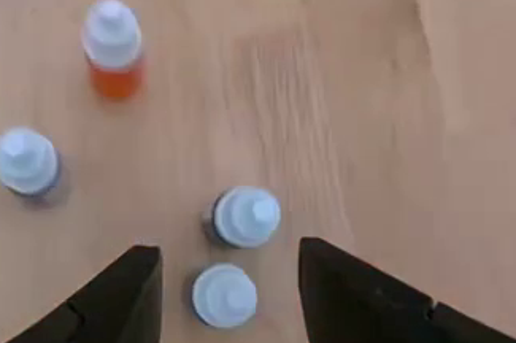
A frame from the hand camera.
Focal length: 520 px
Input: gripper axis vs the white-capped bottle located at (224, 296): inside 0.53 inches?
Output: no
Input: Measured only along the gripper's pointing direction, how far away from the fingertips is the white-capped bottle located at (224, 296)? In inches, please.
Output: 0.9 inches
